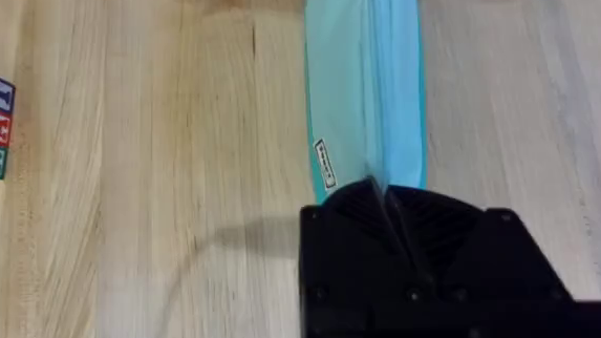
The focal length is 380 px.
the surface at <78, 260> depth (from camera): 12.1 in
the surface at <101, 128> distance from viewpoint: 13.1 in
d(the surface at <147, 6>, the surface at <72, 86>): 4.0 in
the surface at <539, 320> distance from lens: 3.8 in
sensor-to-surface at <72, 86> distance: 13.7 in
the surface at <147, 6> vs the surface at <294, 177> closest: the surface at <294, 177>
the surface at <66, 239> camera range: 12.3 in
